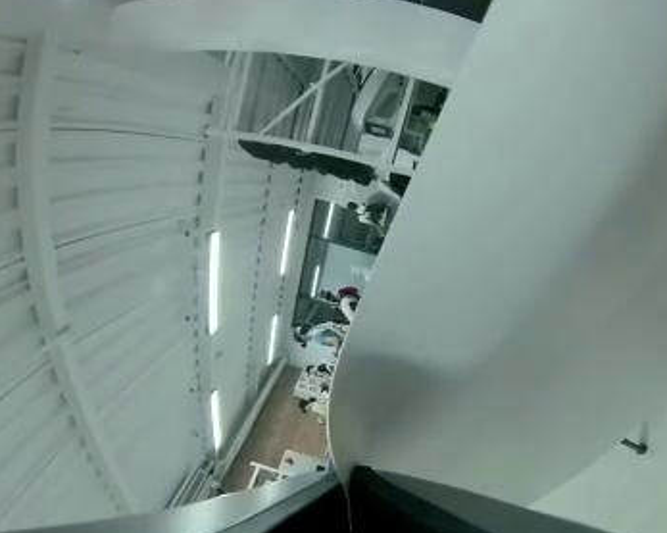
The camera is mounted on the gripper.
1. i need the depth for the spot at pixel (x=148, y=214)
2377 millimeters
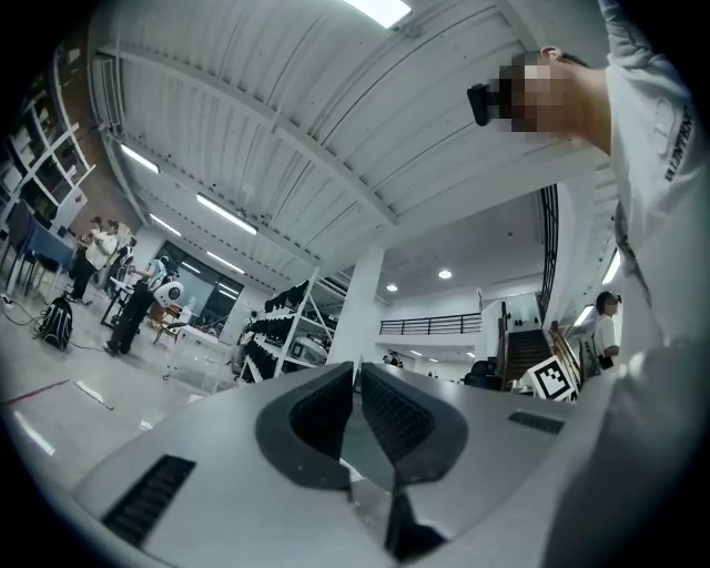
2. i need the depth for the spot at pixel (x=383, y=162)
1499 millimeters
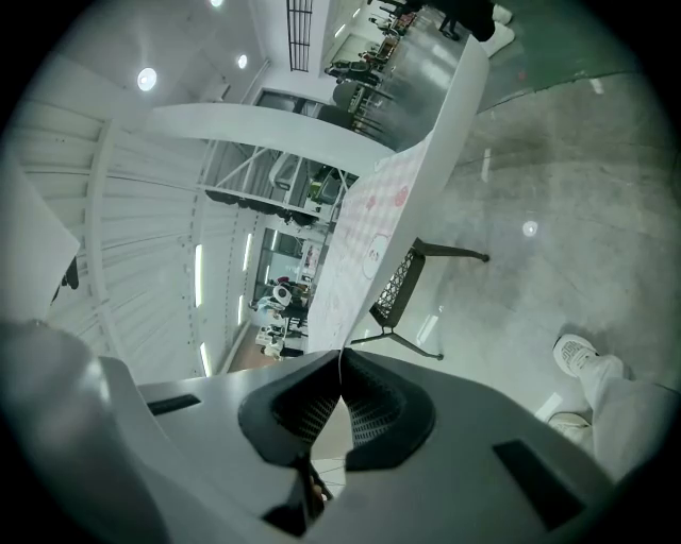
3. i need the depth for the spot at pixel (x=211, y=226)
2721 millimeters
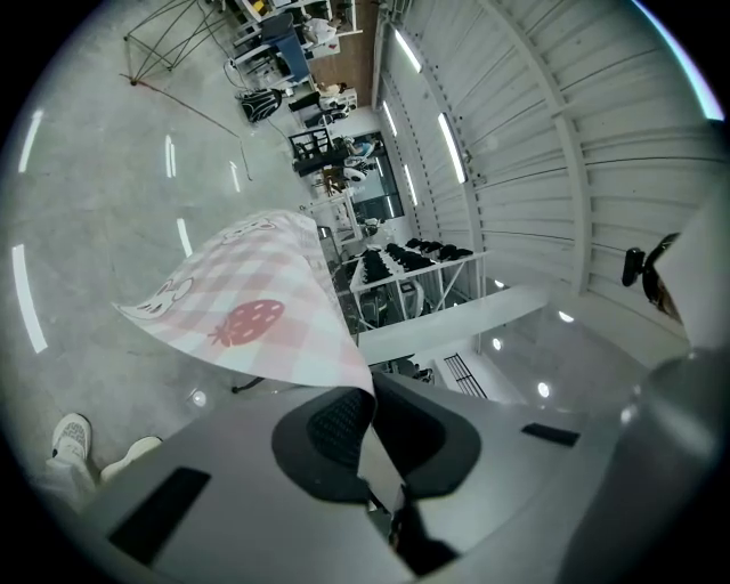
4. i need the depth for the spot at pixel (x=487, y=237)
2643 millimeters
